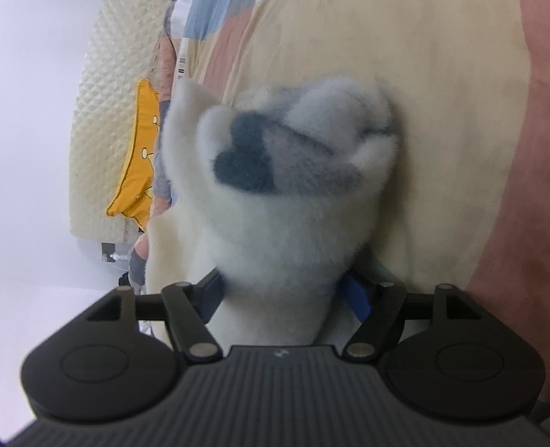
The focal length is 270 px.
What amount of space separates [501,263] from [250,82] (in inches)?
12.17

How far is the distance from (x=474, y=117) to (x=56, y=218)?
1.774 metres

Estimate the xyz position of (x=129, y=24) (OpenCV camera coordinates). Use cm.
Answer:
(-67.6, -88.6, 82.8)

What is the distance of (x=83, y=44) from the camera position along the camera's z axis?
32.74 inches

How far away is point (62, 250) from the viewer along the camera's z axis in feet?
4.282

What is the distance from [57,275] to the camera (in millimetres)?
1352

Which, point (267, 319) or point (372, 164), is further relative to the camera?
point (267, 319)

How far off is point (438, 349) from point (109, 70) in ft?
4.537

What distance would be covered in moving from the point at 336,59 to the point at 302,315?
6.84 inches

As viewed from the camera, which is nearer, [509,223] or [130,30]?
[509,223]

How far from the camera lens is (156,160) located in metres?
0.863

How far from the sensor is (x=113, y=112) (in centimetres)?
101.5

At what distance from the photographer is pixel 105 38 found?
32.45 inches

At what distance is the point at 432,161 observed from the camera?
0.106 meters

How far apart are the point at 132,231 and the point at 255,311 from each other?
144.9cm

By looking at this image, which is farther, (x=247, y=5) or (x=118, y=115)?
(x=118, y=115)

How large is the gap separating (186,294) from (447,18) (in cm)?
17.8

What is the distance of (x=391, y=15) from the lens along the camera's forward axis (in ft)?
0.386

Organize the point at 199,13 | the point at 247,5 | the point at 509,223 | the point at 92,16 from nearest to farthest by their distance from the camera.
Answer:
the point at 509,223 → the point at 247,5 → the point at 199,13 → the point at 92,16

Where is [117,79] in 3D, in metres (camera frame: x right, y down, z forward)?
(-0.731, -0.643, 0.946)

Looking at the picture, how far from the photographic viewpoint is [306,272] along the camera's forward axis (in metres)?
0.110

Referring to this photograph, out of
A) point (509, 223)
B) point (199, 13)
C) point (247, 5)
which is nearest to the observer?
point (509, 223)

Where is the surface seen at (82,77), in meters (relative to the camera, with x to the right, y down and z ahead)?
(-0.919, -0.670, 0.882)
